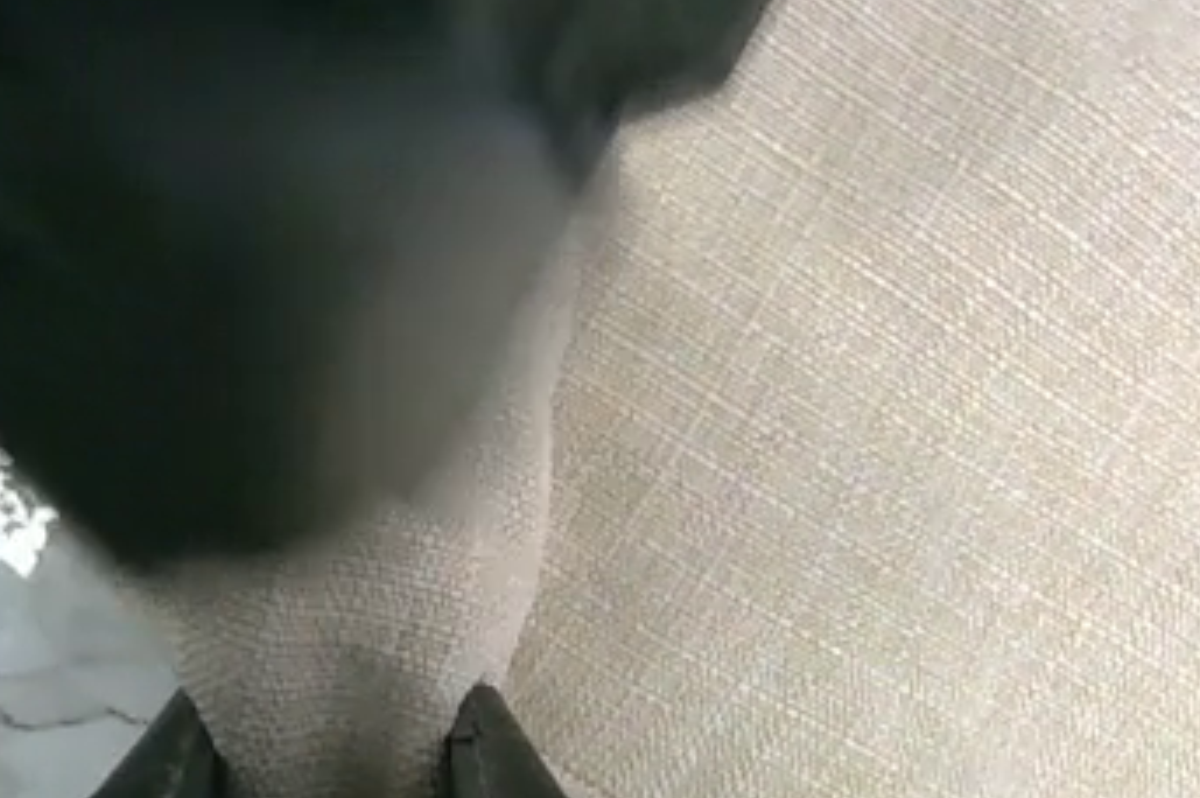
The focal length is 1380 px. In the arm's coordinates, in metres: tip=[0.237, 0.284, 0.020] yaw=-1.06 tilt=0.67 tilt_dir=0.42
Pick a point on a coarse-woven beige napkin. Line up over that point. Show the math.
Coarse-woven beige napkin: pixel (1019, 575)
Where the gripper would land: (349, 720)
Offset right in the image ~ 0.078 m
Offset up in the image ~ 0.012 m
Image right, in the arm's axes = (cos(yaw), sin(yaw)) = (cos(-1.06), sin(-1.06)) = (0.489, -0.872)
Image up, in the arm's axes = (-sin(yaw), cos(yaw)) = (0.872, 0.489)
Move = offset right * image right + offset up * image up = 0.078 * (0.489, -0.872) + 0.012 * (0.872, 0.489) = (0.049, -0.062) m
Goal = tip + move = (0.237, 0.284) + (0.049, -0.062) = (0.286, 0.222) m
Distance to move = sqrt(0.049**2 + (-0.062)**2) = 0.079 m
Already lined up (within 0.02 m)? 0.079 >= 0.02, so no
